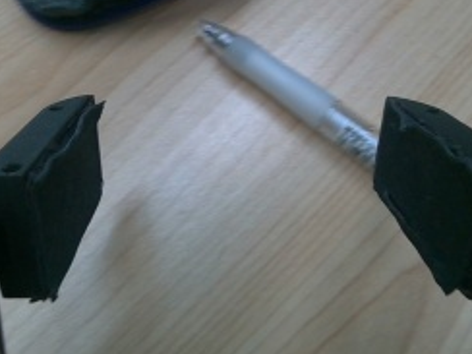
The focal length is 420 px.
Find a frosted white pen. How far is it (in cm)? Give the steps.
Position in the image: (298, 95)
Edge pixels: (281, 102), (300, 76)
Apparent size = √((300 - 281)² + (102 - 76)²) = 32 px
Physical size ≈ 1.0 cm
Depth = focal length · physical size / apparent size = 420 · 1.0 / 32 = 13.1 cm
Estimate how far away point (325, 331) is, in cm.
11.2
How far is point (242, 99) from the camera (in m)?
0.14
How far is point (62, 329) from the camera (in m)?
0.11
